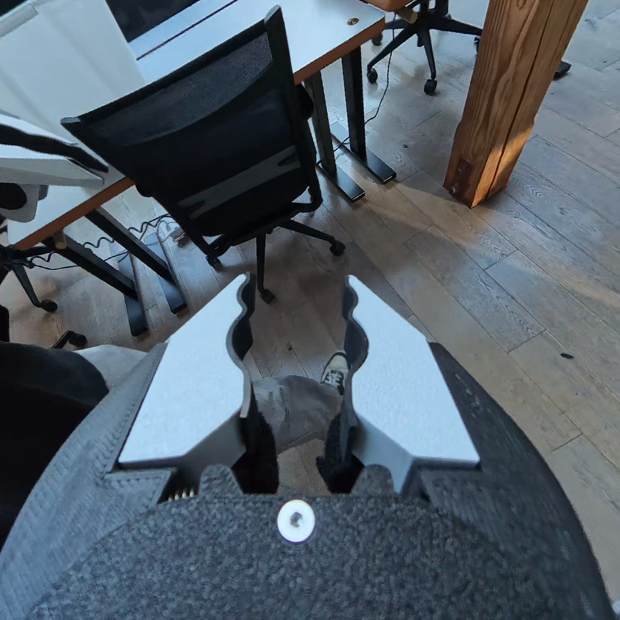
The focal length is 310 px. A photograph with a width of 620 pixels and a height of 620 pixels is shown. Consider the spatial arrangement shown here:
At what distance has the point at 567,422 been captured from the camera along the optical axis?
99.7cm

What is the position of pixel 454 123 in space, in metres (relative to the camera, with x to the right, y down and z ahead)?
(0.748, -0.971, 1.610)

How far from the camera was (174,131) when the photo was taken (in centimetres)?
59.2

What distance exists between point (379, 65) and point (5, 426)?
8.074ft

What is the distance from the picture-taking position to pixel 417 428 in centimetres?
6.9

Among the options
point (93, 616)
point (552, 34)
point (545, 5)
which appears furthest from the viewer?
point (552, 34)

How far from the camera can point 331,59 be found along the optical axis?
864mm

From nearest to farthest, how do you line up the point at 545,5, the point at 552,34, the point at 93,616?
the point at 93,616
the point at 545,5
the point at 552,34

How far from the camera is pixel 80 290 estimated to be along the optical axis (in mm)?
1690

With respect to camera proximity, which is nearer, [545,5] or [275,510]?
[275,510]

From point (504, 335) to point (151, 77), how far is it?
1.522 meters

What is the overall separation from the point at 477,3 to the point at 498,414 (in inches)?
115.60

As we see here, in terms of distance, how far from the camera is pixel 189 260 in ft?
5.297

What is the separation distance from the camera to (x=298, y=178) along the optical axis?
40.43 inches

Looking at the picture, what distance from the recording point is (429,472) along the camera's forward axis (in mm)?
61

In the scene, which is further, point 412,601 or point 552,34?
point 552,34

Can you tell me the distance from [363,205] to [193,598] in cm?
160.3

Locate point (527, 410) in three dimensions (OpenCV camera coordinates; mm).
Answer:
(716, 331, 1034)

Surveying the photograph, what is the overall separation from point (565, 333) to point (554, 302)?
118mm

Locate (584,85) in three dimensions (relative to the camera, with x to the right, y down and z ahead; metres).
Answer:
(1.337, -1.097, 1.532)

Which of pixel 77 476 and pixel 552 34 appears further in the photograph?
pixel 552 34

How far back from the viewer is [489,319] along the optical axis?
1.176m
